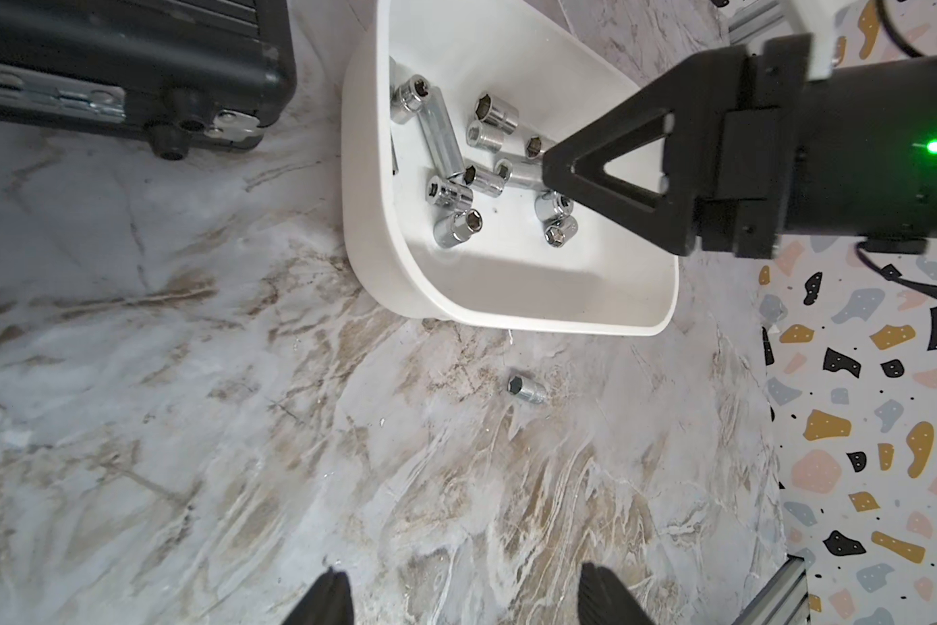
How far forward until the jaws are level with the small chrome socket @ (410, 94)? about 20.6 cm
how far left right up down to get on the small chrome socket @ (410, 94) 3.1 cm left, 8.5 cm up
